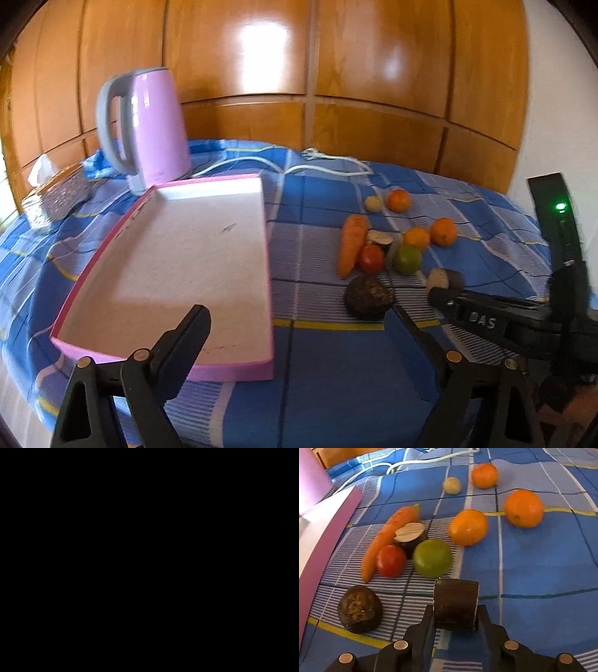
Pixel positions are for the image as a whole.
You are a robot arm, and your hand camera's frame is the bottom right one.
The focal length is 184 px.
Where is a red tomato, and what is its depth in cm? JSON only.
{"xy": [391, 561], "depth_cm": 15.7}
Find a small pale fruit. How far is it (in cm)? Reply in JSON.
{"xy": [451, 485], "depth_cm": 24.0}
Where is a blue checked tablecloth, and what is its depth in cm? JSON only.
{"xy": [564, 567], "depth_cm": 14.0}
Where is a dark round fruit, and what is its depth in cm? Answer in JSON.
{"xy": [360, 613], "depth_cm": 12.2}
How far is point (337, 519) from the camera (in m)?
0.232
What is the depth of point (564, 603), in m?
0.119
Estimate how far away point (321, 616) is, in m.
0.149
